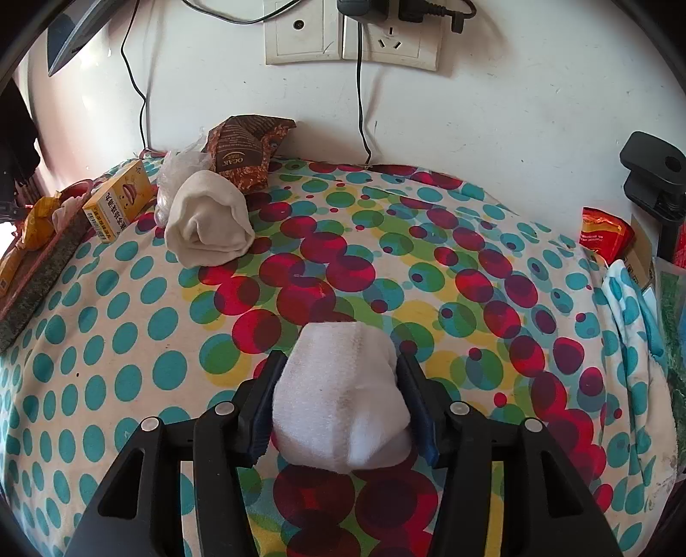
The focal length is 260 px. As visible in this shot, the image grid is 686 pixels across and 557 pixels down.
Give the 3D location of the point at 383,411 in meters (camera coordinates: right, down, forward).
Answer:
(0.013, 0.039, 0.078)

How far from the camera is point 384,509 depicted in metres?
0.082

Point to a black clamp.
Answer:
(652, 171)

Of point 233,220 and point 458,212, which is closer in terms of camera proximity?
point 233,220

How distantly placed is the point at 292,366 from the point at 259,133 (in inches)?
9.41

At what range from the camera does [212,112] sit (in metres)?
0.254

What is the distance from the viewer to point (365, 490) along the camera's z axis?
8.9cm

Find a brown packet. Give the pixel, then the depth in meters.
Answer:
(243, 150), 0.193 meters

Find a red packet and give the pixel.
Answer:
(600, 232)

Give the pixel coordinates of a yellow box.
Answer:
(120, 199)

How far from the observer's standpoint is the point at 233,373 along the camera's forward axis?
122 millimetres

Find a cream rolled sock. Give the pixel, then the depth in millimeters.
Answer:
(211, 217), 143 millimeters

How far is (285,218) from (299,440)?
16.6 cm

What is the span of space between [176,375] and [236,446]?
0.269 ft

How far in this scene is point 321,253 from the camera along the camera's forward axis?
17.6 cm

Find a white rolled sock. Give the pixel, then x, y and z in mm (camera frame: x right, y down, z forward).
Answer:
(344, 394), at (1, 33, 79)

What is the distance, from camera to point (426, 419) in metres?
0.071

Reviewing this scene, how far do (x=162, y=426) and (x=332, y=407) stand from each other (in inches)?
2.23

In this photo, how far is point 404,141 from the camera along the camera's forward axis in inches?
8.78

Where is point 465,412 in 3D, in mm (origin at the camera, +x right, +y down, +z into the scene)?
(39, 39, 71)

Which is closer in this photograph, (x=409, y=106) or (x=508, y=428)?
(x=508, y=428)

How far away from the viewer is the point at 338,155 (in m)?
0.258

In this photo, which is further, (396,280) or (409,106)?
(409,106)
